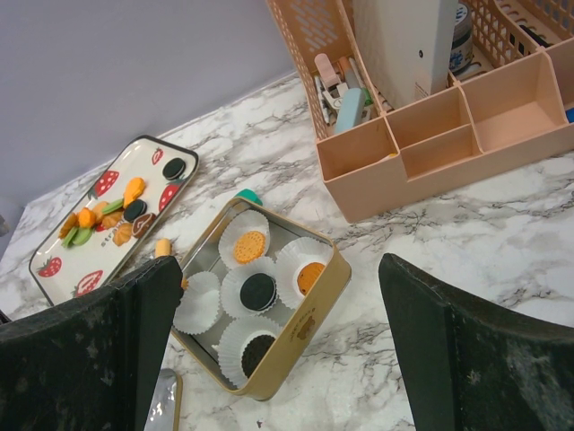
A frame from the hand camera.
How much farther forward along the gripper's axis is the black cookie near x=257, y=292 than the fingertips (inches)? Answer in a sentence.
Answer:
The forward distance from the fingertips along the approach axis to the black cookie near x=257, y=292 is 4.9 inches.
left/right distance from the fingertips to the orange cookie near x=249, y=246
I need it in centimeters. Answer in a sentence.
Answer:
To be in line with the orange cookie near x=249, y=246, the fingertips should slide 4.6 centimeters to the left.
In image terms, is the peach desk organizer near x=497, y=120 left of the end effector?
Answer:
no
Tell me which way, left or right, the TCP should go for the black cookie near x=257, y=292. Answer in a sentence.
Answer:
To center on the black cookie near x=257, y=292, the arm must translate left.
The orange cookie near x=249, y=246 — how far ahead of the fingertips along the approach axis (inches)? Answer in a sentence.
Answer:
The orange cookie near x=249, y=246 lies ahead of the gripper tips, along the gripper axis, by 7.5 inches.
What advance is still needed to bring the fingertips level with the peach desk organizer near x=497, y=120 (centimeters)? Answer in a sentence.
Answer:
The forward offset of the peach desk organizer near x=497, y=120 from the gripper's fingertips along the approach axis is 25.7 centimeters.
